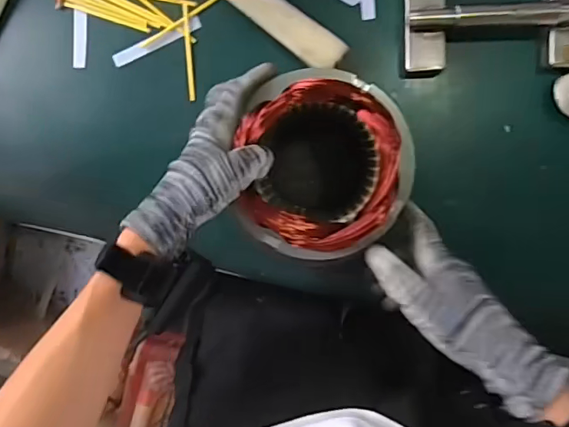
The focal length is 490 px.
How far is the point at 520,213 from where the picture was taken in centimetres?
55.3

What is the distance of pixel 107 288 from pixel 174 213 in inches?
2.74

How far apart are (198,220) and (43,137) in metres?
0.374

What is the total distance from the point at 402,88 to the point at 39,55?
0.444m

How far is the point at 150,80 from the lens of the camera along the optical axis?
749 mm

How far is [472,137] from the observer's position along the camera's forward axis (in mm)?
535

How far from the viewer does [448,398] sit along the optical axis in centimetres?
40.5

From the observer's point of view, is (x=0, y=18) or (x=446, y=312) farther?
(x=0, y=18)

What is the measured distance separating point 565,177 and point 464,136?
0.109m

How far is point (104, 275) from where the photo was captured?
34.2 centimetres

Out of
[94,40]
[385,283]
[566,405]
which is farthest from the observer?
[94,40]

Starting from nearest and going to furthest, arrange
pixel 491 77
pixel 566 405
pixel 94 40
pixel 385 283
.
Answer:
pixel 566 405 < pixel 385 283 < pixel 491 77 < pixel 94 40

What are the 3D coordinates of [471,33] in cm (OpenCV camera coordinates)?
(18.9, -18.6, 50.2)

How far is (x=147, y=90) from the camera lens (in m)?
0.748

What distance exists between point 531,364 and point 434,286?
2.94 inches

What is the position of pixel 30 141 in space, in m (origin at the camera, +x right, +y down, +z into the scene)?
(-0.331, -0.095, 0.609)

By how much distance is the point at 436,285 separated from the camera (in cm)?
37.0

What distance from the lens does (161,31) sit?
1.770 feet

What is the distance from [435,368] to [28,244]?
101.8 cm

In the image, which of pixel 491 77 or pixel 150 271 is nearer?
pixel 150 271

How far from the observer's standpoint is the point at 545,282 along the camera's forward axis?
1.851 ft

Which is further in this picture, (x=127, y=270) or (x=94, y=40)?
(x=94, y=40)

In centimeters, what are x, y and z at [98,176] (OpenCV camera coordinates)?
(-28.0, -5.8, 71.4)
